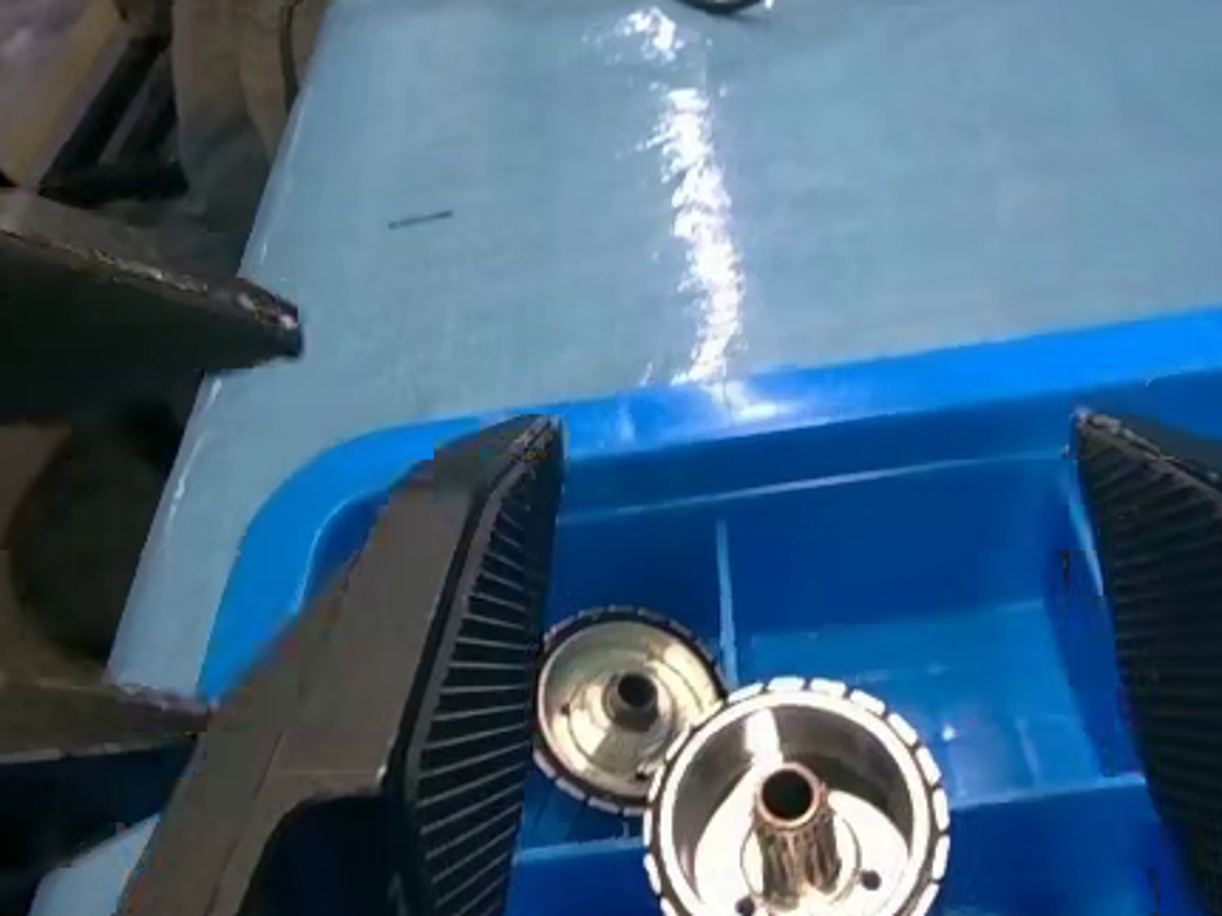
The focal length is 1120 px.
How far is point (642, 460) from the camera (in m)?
0.17
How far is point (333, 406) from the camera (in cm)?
27.4
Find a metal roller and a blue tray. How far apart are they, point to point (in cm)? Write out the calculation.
Metal roller: at (798, 820), depth ~ 13.3 cm
Blue tray: at (905, 486), depth ~ 17.2 cm
Difference in the image plane ~ 4.0 cm
Depth difference = 17.2 - 13.3 = 3.9 cm
Total distance = sqrt(difference in the image plane**2 + depth difference**2) = sqrt(4.0**2 + 3.9**2) = 5.6 cm
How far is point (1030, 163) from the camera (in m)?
0.29
